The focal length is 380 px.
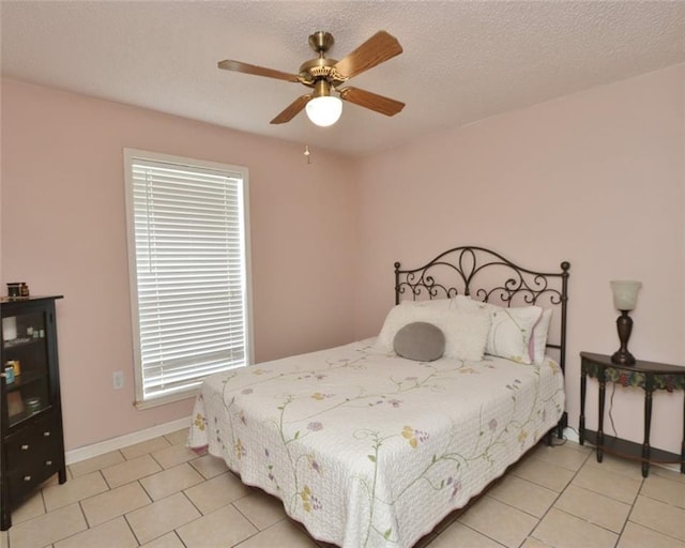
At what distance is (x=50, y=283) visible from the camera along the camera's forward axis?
2465 mm

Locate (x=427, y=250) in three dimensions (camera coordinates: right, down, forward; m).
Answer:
(0.81, -0.22, 3.61)

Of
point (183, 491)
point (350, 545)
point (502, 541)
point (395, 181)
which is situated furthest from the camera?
point (395, 181)

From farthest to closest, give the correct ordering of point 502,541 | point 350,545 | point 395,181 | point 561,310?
1. point 395,181
2. point 561,310
3. point 502,541
4. point 350,545

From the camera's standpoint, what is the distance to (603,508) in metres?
2.01

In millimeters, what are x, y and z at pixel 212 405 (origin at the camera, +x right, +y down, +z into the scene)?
(-790, 797, 2295)

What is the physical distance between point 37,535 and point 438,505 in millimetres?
1953

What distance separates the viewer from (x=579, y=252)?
267 cm

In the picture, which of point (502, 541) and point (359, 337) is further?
point (359, 337)

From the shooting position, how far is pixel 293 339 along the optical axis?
3.76 meters

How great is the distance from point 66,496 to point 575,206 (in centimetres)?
372

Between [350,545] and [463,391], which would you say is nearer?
[350,545]

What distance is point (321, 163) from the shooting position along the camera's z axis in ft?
13.0

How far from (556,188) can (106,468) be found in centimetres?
365

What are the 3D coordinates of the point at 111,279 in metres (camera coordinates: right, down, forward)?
(-1.65, 0.04, 2.71)

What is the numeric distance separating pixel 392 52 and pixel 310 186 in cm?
238

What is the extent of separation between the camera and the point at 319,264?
3.96 m

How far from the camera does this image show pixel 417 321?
9.58 ft

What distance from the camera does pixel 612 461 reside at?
246 cm

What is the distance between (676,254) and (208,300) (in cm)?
329

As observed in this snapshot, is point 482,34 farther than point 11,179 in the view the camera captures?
No

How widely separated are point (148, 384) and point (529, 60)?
337cm

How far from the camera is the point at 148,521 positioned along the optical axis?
6.44 feet
